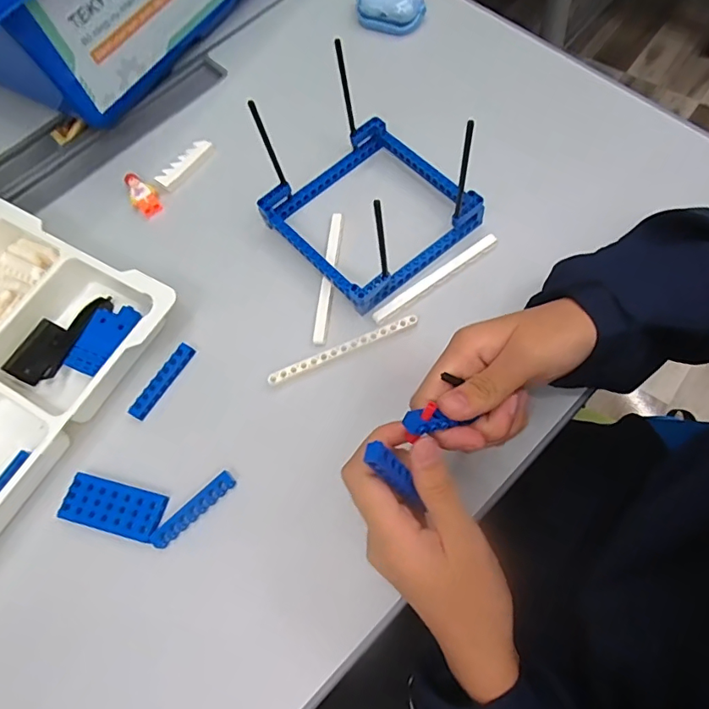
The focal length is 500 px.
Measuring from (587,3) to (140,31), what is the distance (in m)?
1.019

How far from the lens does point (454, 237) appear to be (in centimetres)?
39.5

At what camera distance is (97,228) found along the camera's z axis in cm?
46.2

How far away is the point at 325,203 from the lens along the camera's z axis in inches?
17.14

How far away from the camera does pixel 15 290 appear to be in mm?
418

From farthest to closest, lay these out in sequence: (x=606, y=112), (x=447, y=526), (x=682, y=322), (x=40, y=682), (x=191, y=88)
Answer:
1. (x=191, y=88)
2. (x=606, y=112)
3. (x=40, y=682)
4. (x=682, y=322)
5. (x=447, y=526)

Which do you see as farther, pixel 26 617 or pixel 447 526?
pixel 26 617

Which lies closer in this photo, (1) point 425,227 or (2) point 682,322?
(2) point 682,322

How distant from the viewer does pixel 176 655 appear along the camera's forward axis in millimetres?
363

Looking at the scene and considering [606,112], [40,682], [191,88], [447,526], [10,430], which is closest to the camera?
[447,526]

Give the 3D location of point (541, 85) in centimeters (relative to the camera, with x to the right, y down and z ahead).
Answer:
(17.7, -25.1, 46.4)

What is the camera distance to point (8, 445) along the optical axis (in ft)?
1.295

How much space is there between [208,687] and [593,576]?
0.283m

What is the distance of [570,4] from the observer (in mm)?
1033

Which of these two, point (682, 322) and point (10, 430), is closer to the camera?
point (682, 322)

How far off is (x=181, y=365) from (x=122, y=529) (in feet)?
0.395

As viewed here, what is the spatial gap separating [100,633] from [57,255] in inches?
11.38

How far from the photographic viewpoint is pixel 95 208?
471 millimetres

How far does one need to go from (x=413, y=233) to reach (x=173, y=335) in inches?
8.10

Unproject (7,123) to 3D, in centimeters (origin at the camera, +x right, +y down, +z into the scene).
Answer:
(-33.8, -22.6, 55.3)

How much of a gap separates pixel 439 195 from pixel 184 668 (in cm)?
40.8

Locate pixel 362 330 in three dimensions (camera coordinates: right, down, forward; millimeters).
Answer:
(8, -18, 384)

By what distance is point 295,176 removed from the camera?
0.478 meters
